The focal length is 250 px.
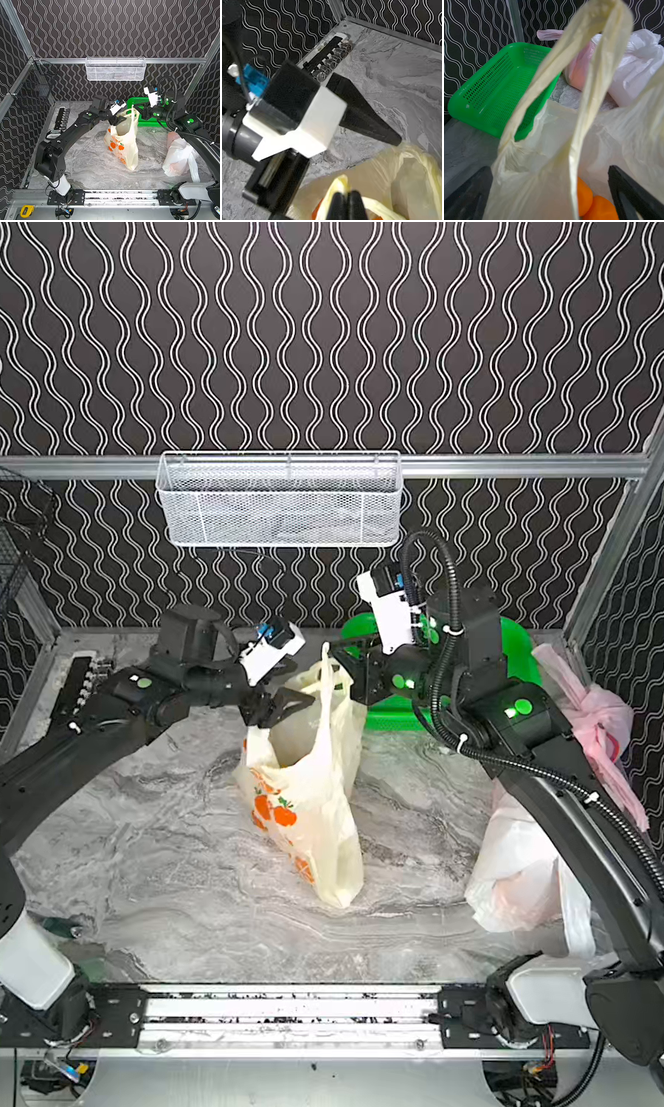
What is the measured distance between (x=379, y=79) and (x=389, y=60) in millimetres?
67

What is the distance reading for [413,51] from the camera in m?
0.651

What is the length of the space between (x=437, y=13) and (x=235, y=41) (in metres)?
0.556

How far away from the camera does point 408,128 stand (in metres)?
0.540

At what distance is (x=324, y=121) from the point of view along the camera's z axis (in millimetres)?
141

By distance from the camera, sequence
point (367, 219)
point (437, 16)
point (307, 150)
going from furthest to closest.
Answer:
1. point (437, 16)
2. point (307, 150)
3. point (367, 219)

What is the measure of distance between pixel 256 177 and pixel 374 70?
51.9 centimetres

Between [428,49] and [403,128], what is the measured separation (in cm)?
23.4

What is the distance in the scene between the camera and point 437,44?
662 mm

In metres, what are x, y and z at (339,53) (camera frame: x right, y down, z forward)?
(0.025, -0.166, 0.738)

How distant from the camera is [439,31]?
2.043 feet

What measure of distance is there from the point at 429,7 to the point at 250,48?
53.3cm

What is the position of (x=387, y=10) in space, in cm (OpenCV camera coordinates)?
(17.2, -29.0, 71.5)

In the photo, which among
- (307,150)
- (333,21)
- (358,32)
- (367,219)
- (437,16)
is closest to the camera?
(367,219)

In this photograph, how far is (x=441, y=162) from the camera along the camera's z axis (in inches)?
18.92

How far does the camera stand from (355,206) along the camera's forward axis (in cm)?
8.9

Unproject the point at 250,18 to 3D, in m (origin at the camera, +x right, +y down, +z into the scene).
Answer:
(-0.239, -0.256, 0.712)

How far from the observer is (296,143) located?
146mm

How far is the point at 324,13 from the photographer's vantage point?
2.891 feet

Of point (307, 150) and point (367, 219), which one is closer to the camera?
point (367, 219)

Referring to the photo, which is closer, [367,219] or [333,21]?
[367,219]

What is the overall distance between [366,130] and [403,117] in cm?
33.2

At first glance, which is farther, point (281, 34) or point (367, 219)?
point (281, 34)
